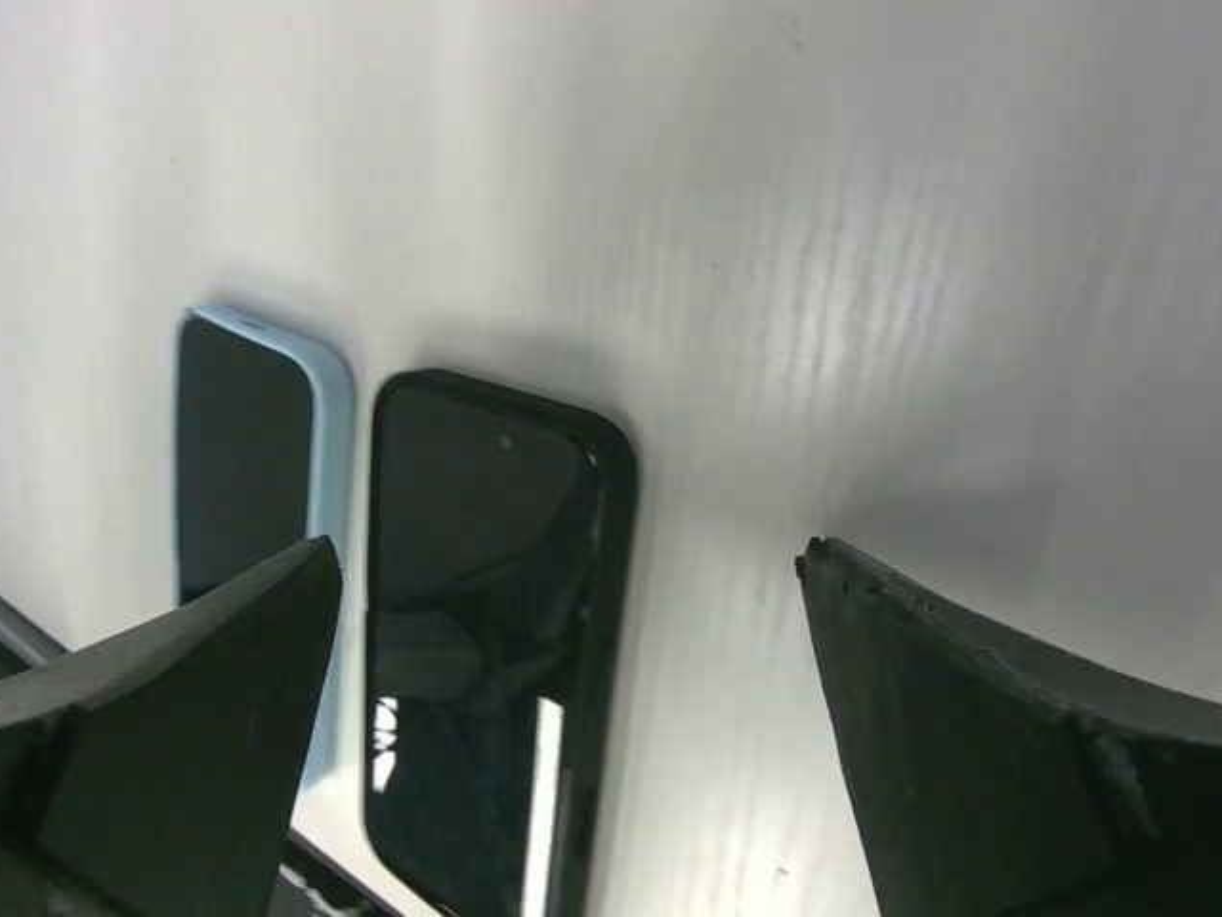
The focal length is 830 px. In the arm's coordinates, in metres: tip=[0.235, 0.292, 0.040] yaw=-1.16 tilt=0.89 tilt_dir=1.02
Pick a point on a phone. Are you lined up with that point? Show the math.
Phone: at (506, 469)
Spot straight below the gripper: (660, 516)
Error right in the picture ~ -0.034 m
Error up in the picture ~ 0.007 m
Picture right, in the arm's axes = (cos(yaw), sin(yaw)) = (cos(-1.16), sin(-1.16)) = (0.399, -0.917)
Picture up, in the arm's axes = (-sin(yaw), cos(yaw)) = (0.917, 0.399)
Move = error right * picture right + error up * picture up = -0.034 * (0.399, -0.917) + 0.007 * (0.917, 0.399) = (-0.007, 0.034) m
Target = tip + move = (0.235, 0.292) + (-0.007, 0.034) = (0.228, 0.326) m
Length of the move = sqrt((-0.007)**2 + 0.034**2) = 0.035 m
Lined up (within 0.02 m)? 0.035 >= 0.02, so no
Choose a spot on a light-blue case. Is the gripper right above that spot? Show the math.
Light-blue case: at (327, 371)
Spot straight below the gripper: (660, 516)
Error right in the picture ~ -0.100 m
Error up in the picture ~ 0.026 m
Picture right, in the arm's axes = (cos(yaw), sin(yaw)) = (cos(-1.16), sin(-1.16)) = (0.399, -0.917)
Picture up, in the arm's axes = (-sin(yaw), cos(yaw)) = (0.917, 0.399)
Move = error right * picture right + error up * picture up = -0.100 * (0.399, -0.917) + 0.026 * (0.917, 0.399) = (-0.016, 0.102) m
Target = tip + move = (0.235, 0.292) + (-0.016, 0.102) = (0.219, 0.394) m
Length of the move = sqrt((-0.016)**2 + 0.102**2) = 0.103 m
Lined up (within 0.02 m)? 0.103 >= 0.02, so no
